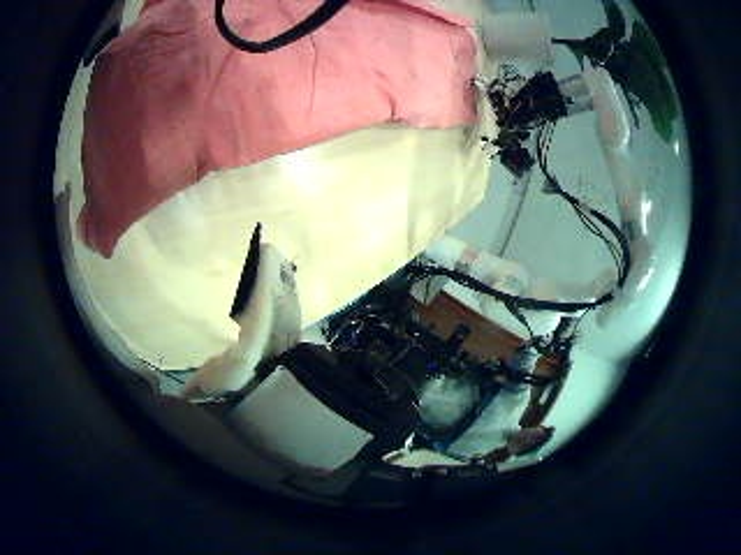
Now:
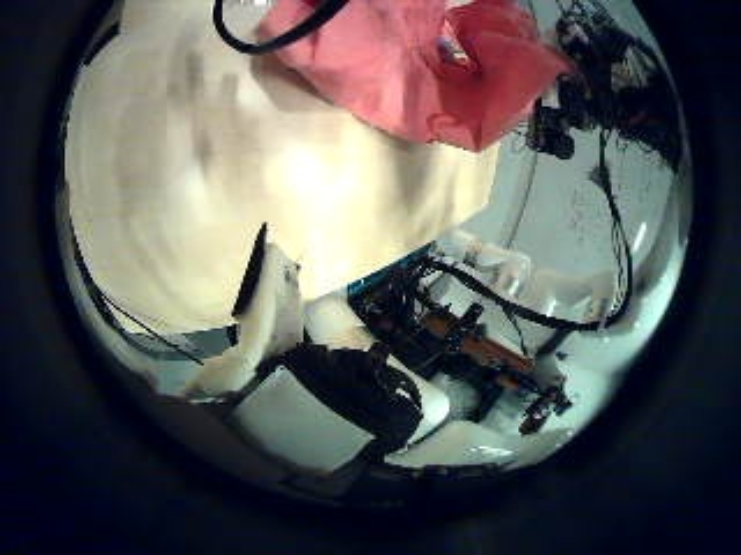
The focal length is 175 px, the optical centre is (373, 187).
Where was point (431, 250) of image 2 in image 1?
[423, 258]
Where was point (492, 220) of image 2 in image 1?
[493, 205]
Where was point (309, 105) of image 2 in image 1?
[199, 177]
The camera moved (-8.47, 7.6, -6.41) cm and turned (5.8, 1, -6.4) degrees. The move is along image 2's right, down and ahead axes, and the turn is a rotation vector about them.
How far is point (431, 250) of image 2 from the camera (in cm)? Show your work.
Match in image 1: (423, 258)
Lens distortion: small
Without the rotation = (423, 258) rotated by (-5.8, -1, 6.4) degrees = (413, 284)
Shift in y = 284 - 250 = 34 px
Pixels from centre = 284 - 187 = 97 px
Depth = (focal length * move down - pixels from centre * move ahead) / shift = (175 * 7.6 - 97 * (-6.41)) / 34 = (1330 - (-621.77)) / 34 = 1951.77 / 34 = 57.4 cm
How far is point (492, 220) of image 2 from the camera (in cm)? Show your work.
Match in image 1: (493, 205)
Lens distortion: too large to triangulate
Estimated depth ~ 112.4 cm
